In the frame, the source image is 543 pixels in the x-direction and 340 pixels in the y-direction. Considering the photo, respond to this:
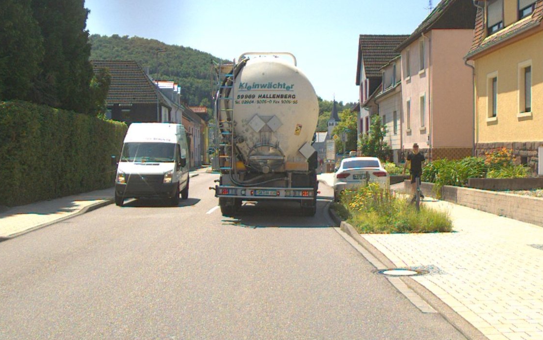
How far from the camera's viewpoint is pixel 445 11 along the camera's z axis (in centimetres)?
3898

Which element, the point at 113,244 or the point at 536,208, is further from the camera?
the point at 536,208

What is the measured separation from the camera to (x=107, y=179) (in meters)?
34.3

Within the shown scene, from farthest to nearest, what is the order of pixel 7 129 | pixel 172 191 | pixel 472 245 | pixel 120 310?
1. pixel 172 191
2. pixel 7 129
3. pixel 472 245
4. pixel 120 310

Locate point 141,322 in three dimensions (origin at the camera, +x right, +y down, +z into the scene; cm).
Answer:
(-120, 133, 730)

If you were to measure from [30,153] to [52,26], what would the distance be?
287 inches

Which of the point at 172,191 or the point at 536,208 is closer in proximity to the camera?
the point at 536,208

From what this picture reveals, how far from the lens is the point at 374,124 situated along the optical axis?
52.1m

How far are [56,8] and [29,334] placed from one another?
2462 centimetres

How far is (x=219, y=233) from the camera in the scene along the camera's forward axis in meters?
15.7

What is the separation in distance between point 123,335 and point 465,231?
31.6ft

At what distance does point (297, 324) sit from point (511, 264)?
178 inches

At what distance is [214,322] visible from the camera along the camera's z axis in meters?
7.21

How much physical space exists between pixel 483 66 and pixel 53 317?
2514 centimetres

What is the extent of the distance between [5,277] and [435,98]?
3164cm

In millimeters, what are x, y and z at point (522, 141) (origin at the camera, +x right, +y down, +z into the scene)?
(8157, -871, 25399)

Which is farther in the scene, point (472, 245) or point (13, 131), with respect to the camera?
point (13, 131)

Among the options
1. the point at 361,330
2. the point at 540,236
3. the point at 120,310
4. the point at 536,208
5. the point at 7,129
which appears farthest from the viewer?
the point at 7,129

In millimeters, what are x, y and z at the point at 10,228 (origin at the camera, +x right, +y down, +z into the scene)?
(-5490, 1172, 16676)

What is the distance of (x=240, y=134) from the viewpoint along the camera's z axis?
1819cm

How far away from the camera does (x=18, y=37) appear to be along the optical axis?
25.2m

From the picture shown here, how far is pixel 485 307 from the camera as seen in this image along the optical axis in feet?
25.6

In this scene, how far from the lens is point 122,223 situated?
18.2 metres
